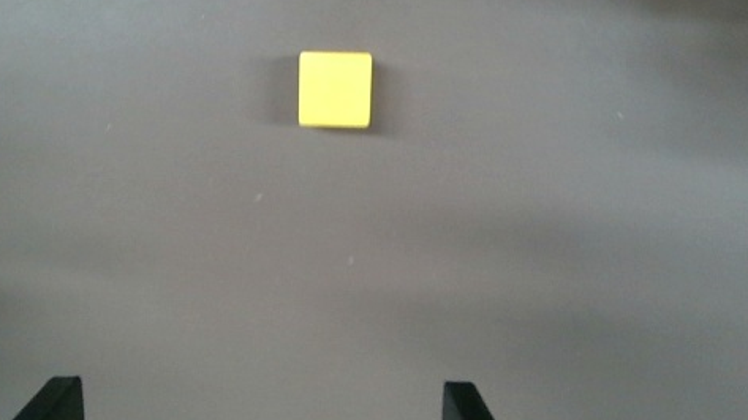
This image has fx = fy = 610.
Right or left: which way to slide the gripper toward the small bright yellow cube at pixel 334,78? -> Right.
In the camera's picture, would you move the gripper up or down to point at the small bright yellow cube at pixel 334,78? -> Up.
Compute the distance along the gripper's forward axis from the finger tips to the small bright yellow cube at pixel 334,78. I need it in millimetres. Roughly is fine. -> 268 mm.
